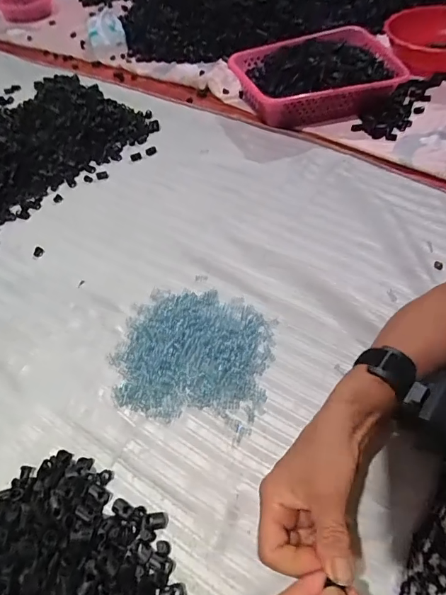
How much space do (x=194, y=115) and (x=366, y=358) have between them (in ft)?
2.203

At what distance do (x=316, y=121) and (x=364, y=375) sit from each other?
62.5 centimetres

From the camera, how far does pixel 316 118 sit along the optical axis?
804mm

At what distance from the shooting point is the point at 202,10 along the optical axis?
1004mm

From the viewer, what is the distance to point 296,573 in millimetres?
278

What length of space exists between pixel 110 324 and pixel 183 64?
746mm

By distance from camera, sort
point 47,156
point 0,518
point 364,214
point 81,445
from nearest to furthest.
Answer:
point 0,518 → point 81,445 → point 364,214 → point 47,156

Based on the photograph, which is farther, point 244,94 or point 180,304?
point 244,94

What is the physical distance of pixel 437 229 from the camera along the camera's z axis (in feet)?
1.993

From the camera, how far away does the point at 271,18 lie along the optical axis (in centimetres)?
100.7

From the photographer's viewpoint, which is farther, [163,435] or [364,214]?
[364,214]

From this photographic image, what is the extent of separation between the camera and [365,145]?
2.481ft

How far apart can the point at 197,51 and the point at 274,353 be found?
2.825 feet

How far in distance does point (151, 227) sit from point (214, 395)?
28.4 centimetres

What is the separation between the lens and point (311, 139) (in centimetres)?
77.8

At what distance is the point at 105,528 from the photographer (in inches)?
14.05

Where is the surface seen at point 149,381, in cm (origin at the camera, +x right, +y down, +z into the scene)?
(-8.1, 9.3, 44.9)

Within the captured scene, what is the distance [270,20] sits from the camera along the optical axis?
1.009 meters

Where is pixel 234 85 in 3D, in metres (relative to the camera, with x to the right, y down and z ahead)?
(0.025, -0.453, 0.869)

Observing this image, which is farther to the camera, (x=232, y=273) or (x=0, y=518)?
(x=232, y=273)

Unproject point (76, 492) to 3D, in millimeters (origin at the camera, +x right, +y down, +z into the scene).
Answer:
(-137, 181, 378)

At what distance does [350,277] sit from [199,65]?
70.8 cm

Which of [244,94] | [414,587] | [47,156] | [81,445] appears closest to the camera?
[414,587]
